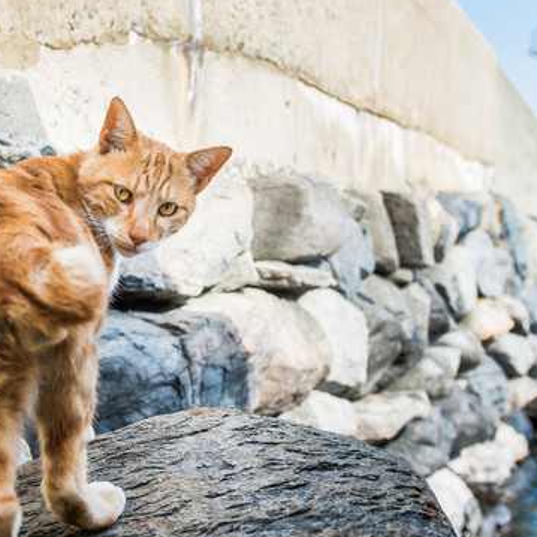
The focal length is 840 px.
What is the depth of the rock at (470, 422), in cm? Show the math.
Edge pixels: (455, 386), (483, 441)
True size: about 29.0 cm
Apparent size = sqrt((483 - 455)^2 + (441 - 386)^2) = 62 px
Depth = focal length * true size / apparent size = 840 * 29.0 / 62 = 392.9 cm
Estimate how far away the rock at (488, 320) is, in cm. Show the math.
Edge pixels: (478, 300), (509, 331)
True size: about 26.6 cm
Apparent size = sqrt((509 - 478)^2 + (331 - 300)^2) = 44 px
Depth = focal length * true size / apparent size = 840 * 26.6 / 44 = 507.8 cm
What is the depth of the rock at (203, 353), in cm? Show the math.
Edge pixels: (182, 309), (240, 410)
True size: about 29.2 cm
Apparent size = sqrt((240 - 182)^2 + (410 - 309)^2) = 116 px
Depth = focal length * true size / apparent size = 840 * 29.2 / 116 = 211.4 cm
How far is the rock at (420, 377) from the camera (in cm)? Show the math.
Edge pixels: (386, 387), (453, 387)
True size: about 30.2 cm
Apparent size = 453 - 386 = 67 px
Depth = focal length * true size / apparent size = 840 * 30.2 / 67 = 378.6 cm
